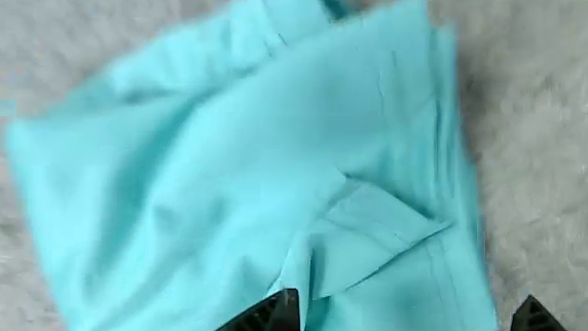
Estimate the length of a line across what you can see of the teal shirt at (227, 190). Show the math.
Actual size ~ 19.5 cm
Edge pixels: (32, 233), (463, 140)
Apparent size = sqrt((463 - 32)**2 + (233 - 140)**2) = 441 px
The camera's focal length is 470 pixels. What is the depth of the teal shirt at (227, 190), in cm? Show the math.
Depth = focal length * actual size / apparent size = 470 * 19.5 / 441 = 20.8 cm
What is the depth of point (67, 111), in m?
0.21
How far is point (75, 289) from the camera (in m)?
0.21
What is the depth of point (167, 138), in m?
0.21
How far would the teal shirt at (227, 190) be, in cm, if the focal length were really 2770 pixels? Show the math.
Depth = focal length * actual size / apparent size = 2770 * 19.5 / 441 = 122.5 cm
